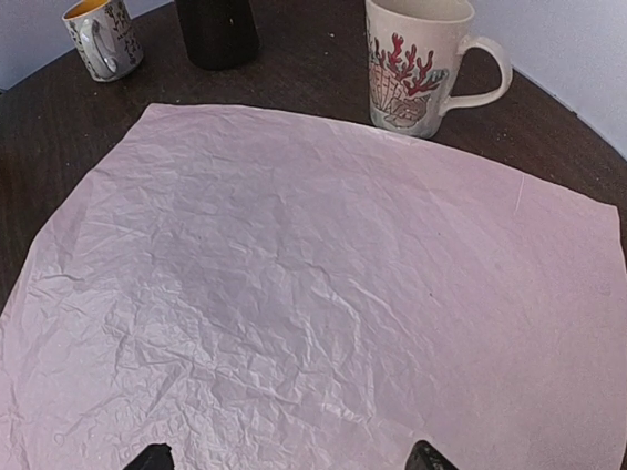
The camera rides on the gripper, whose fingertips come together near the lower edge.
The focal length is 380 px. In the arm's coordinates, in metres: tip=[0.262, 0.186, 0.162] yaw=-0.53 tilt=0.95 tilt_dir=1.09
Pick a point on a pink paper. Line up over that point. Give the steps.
Pink paper: pixel (284, 296)
Spot straight below the gripper: (305, 464)
Gap right in the picture ≈ -0.012 m
Gap up in the picture ≈ 0.122 m
Picture right, in the arm's axes = (cos(yaw), sin(yaw)) = (cos(-0.53), sin(-0.53)) = (0.863, -0.506)
Picture up, in the arm's axes = (-sin(yaw), cos(yaw)) = (0.506, 0.863)
Move = gap right * picture right + gap up * picture up = -0.012 * (0.863, -0.506) + 0.122 * (0.506, 0.863) = (0.051, 0.111) m
Target = tip + move = (0.262, 0.186) + (0.051, 0.111) = (0.313, 0.297) m
Length of the move = sqrt(0.051^2 + 0.111^2) = 0.122 m
Already lined up (within 0.02 m)? 0.122 >= 0.02, so no
